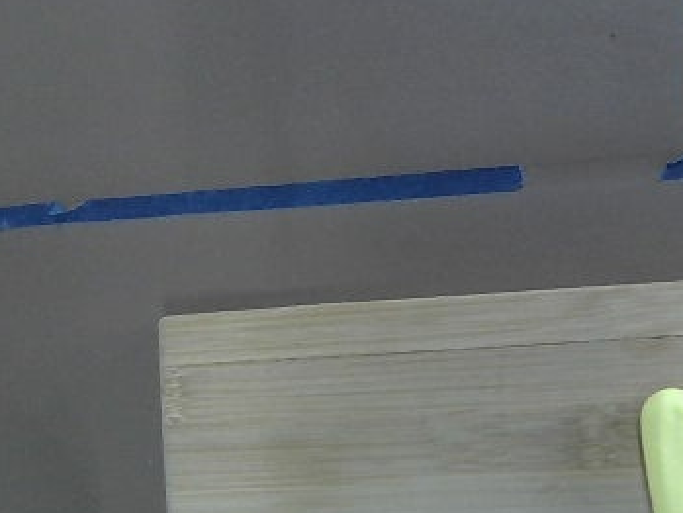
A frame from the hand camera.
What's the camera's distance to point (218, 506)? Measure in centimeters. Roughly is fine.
Looks like 36cm.

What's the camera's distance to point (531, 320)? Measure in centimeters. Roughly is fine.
Looks like 33cm.

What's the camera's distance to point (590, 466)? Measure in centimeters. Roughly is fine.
Looks like 32cm.

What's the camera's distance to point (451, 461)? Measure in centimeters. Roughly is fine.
Looks like 34cm.

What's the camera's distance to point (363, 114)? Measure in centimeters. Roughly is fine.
Looks like 37cm.

